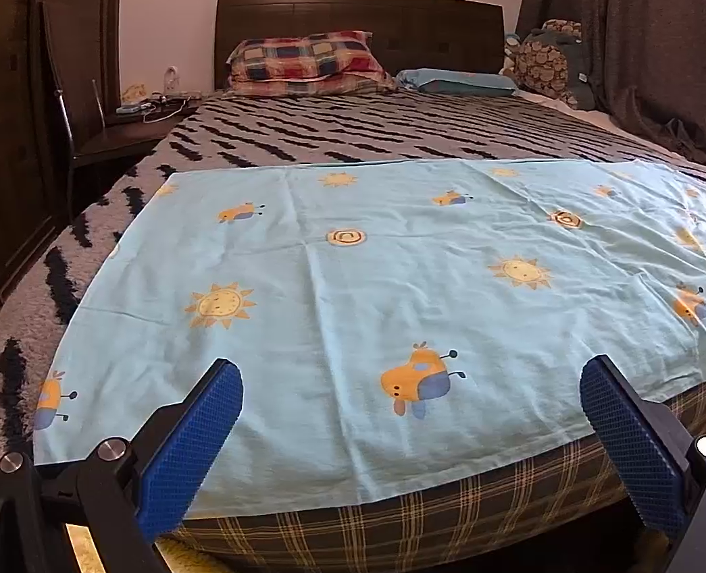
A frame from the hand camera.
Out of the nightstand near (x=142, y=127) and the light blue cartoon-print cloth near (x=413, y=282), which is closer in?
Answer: the light blue cartoon-print cloth
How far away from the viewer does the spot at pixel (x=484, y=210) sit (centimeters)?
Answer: 51.6 cm
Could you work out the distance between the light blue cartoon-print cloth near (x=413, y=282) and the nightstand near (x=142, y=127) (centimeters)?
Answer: 144.2 cm
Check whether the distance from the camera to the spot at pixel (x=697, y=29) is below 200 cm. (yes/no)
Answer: yes
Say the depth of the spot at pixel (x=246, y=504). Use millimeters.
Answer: 220 mm
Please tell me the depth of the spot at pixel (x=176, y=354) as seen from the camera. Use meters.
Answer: 0.291 m
